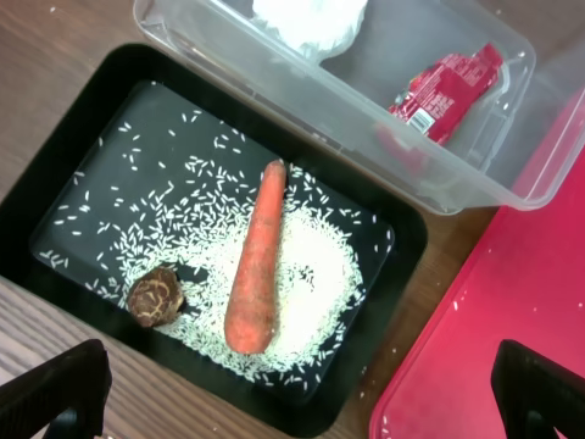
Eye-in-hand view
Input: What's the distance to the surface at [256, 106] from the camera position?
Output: Approximately 13.0 in.
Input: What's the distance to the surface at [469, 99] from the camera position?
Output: Approximately 12.9 in.
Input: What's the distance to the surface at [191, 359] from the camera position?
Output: Approximately 11.7 in.
